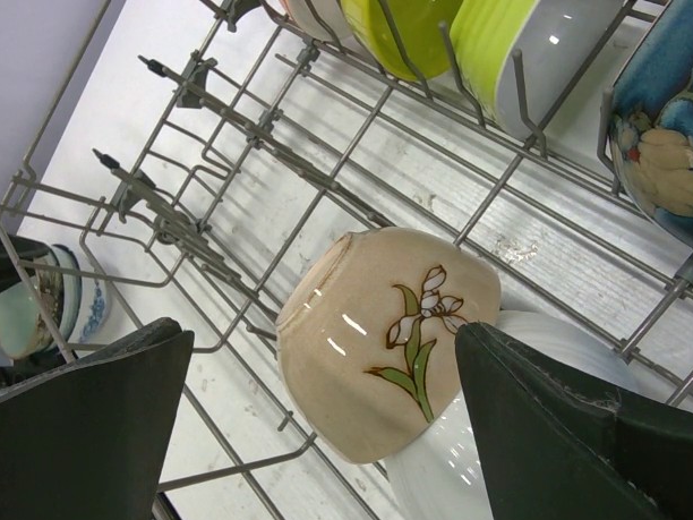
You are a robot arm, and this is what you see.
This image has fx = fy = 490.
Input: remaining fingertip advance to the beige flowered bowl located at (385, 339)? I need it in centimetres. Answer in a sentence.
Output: The axial distance from the jaws to the beige flowered bowl located at (385, 339) is 1.9cm.
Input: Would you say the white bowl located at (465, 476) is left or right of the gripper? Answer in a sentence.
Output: In this image, the white bowl located at (465, 476) sits on the gripper's right.
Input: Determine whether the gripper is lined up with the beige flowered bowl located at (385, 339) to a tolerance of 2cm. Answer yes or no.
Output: No.
